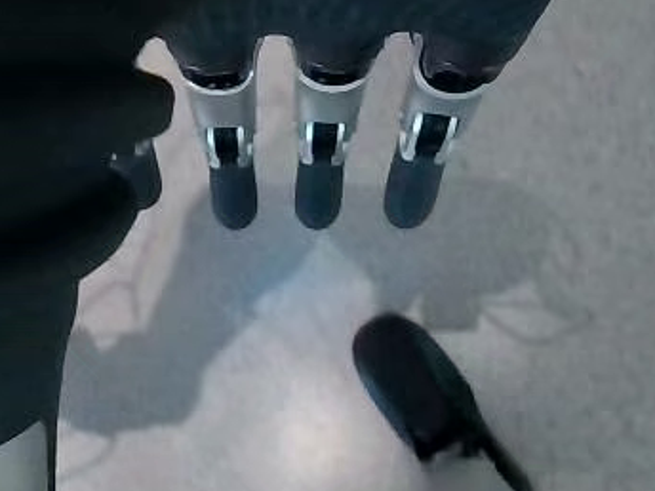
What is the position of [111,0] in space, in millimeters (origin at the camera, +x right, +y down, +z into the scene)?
(-22, -25, 64)

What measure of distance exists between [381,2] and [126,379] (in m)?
0.532

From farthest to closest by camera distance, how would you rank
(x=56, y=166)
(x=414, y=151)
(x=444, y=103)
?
(x=414, y=151) → (x=444, y=103) → (x=56, y=166)

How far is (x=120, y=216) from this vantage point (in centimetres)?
7.9

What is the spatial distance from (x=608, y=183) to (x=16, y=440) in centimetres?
50.9

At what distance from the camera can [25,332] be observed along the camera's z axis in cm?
7.2

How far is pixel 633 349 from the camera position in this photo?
1.616 ft

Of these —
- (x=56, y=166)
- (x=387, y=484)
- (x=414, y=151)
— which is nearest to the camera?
(x=56, y=166)

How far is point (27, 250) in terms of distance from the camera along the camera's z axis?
0.215 ft

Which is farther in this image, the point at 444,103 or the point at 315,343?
the point at 315,343

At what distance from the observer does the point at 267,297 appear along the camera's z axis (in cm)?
54.7

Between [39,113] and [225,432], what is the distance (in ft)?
1.683

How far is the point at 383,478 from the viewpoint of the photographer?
50.9 centimetres

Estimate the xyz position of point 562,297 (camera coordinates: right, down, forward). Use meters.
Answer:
(0.185, 0.044, 0.506)

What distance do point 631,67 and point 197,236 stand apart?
0.372 m

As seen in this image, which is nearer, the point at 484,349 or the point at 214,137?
the point at 214,137

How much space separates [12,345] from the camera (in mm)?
71

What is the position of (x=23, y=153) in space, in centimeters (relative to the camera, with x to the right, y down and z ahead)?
(-3.1, -0.9, 6.1)

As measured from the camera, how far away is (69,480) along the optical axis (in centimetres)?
55.7

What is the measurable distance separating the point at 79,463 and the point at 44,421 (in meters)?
0.552

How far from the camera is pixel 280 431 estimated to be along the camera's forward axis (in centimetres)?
52.8

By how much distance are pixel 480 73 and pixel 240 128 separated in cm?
6.4

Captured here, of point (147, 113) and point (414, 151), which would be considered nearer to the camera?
point (147, 113)
